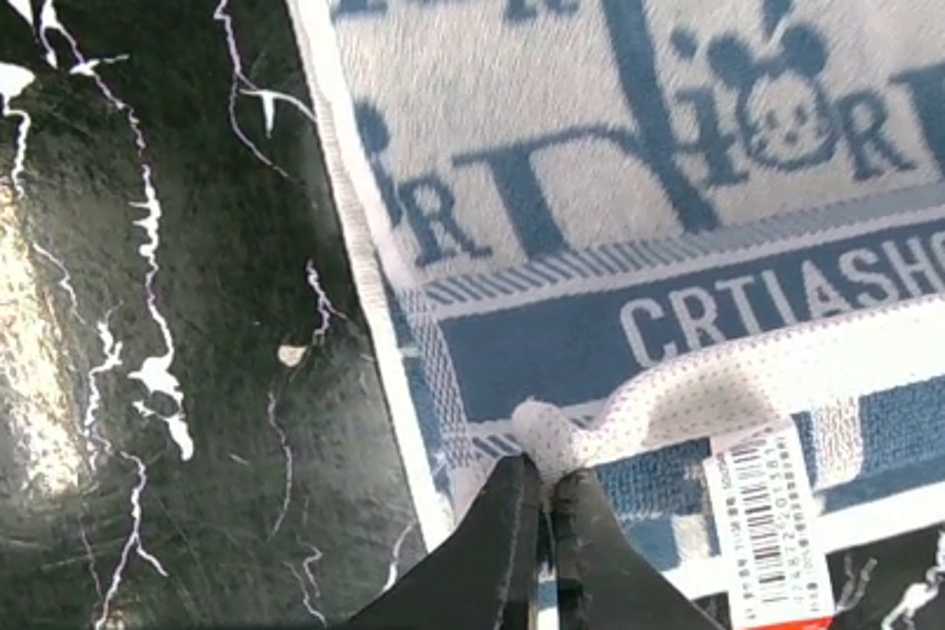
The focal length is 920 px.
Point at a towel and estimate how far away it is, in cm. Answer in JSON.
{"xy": [866, 132], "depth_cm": 24.0}
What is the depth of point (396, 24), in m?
0.205
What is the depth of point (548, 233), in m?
0.222
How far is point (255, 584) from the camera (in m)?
0.238
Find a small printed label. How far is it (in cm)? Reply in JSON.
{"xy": [781, 579], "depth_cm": 13.6}
